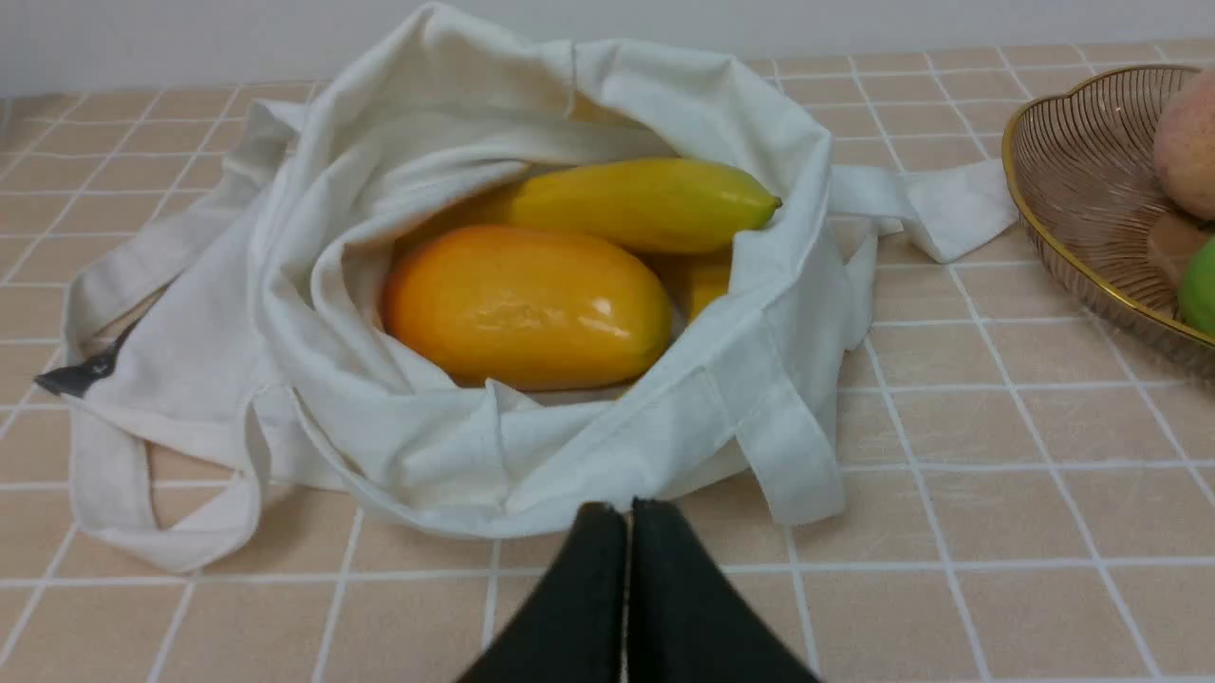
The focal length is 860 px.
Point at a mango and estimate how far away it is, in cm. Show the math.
Location: (533, 328)
Edge pixels: (382, 295), (672, 322)
Span in pixels = √((672 − 382)² + (322 − 295)²) = 291 px
Physical span ≈ 9.9 cm
Distance from the camera = focal length × physical span ÷ span in pixels = 860 × 9.9 ÷ 291 = 29.3 cm
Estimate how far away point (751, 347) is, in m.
0.236
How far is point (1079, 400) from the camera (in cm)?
31.3
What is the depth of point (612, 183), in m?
0.292
